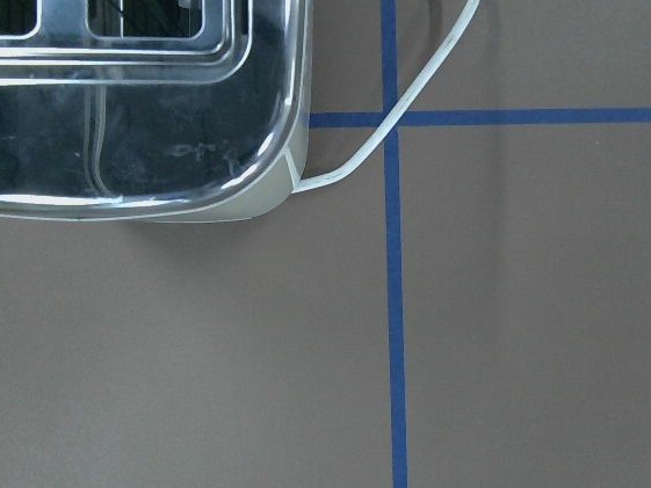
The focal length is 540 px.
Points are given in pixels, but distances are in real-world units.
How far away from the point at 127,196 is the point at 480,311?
0.262 metres

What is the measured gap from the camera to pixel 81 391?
14.47 inches

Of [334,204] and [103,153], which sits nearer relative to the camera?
[103,153]

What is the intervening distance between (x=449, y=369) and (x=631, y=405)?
0.131 metres

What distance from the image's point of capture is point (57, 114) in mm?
175

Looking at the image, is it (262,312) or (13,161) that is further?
(262,312)

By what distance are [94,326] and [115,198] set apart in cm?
21.7

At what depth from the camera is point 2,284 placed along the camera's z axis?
365mm

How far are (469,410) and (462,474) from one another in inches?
1.76

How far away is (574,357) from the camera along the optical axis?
0.368 metres

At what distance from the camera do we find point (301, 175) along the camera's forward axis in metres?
0.345

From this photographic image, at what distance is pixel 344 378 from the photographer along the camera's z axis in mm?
368

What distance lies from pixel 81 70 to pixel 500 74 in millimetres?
277

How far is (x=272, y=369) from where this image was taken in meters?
0.368

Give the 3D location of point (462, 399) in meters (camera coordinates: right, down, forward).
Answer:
(0.094, 0.107, 0.369)

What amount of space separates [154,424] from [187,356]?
0.051 m

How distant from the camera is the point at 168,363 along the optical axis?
0.367 metres

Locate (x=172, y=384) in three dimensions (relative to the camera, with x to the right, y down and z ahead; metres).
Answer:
(-0.103, 0.095, 0.368)

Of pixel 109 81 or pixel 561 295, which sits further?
pixel 561 295

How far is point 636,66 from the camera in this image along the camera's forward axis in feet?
1.181

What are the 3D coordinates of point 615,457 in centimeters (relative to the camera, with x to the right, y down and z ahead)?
(20.2, 14.9, 37.1)
